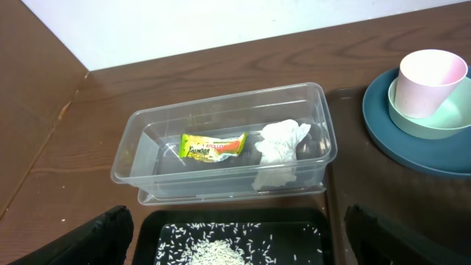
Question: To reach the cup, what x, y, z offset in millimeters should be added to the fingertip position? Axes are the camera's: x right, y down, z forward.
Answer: (279, -125, 241)

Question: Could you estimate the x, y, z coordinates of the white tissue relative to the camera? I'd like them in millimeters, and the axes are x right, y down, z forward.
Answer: (77, 1, 395)

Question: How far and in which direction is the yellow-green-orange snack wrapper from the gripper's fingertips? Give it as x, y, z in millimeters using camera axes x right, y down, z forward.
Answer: (-49, -4, 330)

